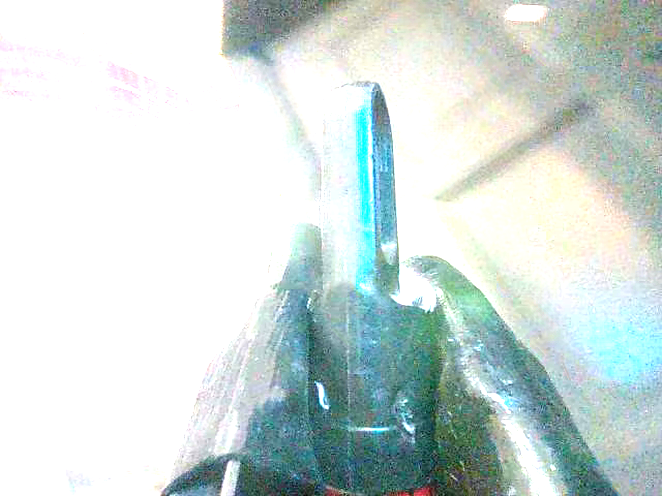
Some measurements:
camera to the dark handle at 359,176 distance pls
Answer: About 73 mm.
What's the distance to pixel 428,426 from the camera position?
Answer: About 65 mm.
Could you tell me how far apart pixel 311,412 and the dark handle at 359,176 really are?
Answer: About 40 mm.
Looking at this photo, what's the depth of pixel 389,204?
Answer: About 74 mm.
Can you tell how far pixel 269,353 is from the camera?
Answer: About 58 mm.
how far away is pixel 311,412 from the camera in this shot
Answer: About 68 mm.
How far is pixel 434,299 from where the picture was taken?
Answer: About 71 mm.
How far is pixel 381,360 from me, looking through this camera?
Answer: About 64 mm.
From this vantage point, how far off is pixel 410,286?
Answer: About 76 mm.
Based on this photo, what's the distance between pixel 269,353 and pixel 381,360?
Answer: About 17 mm.
